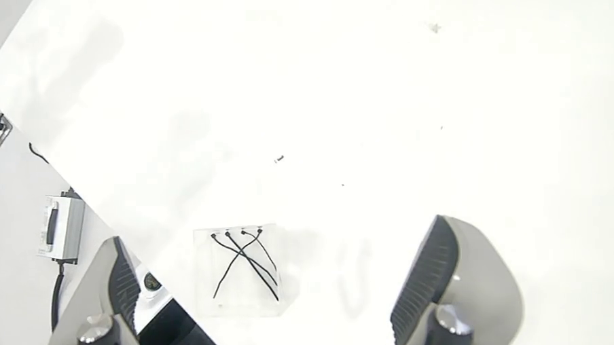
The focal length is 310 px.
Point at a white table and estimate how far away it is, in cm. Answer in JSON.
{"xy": [354, 49], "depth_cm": 33.5}
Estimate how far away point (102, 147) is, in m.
0.415
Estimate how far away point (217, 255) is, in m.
0.358
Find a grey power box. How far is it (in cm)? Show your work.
Location: (59, 225)
Endpoints: (57, 262), (66, 192)
Apparent span = sqrt((66 - 57)^2 + (262 - 192)^2) = 71 px
True span: about 27.7 cm
Depth = focal length * true span / apparent span = 310 * 27.7 / 71 = 120.9 cm
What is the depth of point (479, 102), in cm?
29.7
